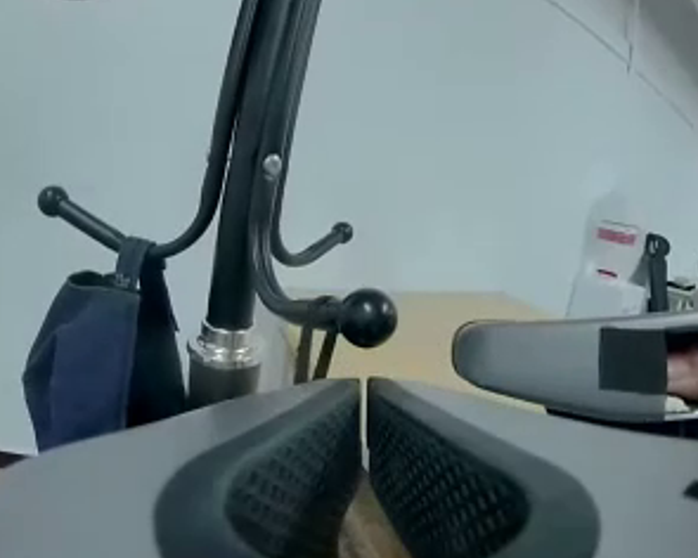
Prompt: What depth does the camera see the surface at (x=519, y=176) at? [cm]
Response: 170.8

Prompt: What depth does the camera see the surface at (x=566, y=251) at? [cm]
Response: 211.9

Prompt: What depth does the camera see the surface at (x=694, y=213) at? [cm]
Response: 340.5

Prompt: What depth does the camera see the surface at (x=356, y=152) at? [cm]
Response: 127.4

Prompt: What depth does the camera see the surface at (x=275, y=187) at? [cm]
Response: 22.5

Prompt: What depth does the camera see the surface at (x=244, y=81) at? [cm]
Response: 20.9

